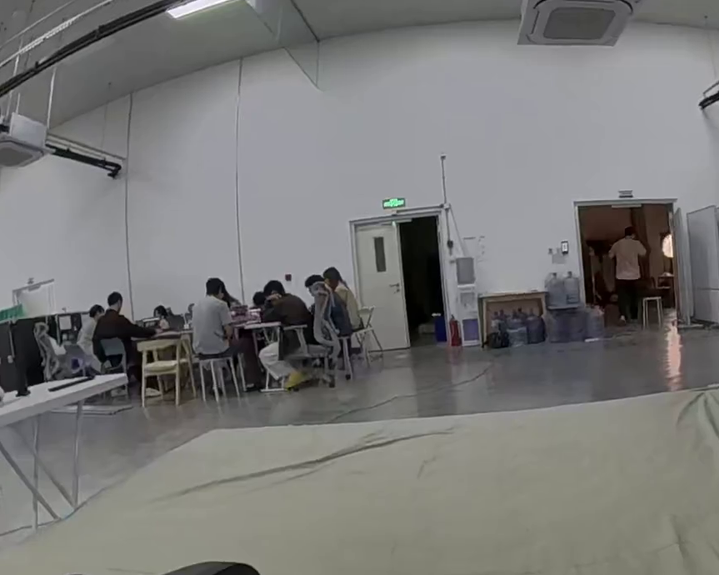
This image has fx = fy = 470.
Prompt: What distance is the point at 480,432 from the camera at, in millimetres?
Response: 1195 mm.

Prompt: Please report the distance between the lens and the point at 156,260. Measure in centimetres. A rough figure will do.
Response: 837 cm.

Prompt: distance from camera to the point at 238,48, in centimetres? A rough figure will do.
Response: 773 cm.

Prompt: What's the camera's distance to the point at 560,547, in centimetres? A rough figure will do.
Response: 57 cm.

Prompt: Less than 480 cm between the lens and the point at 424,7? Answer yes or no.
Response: No.

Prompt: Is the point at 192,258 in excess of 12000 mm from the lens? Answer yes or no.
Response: No.

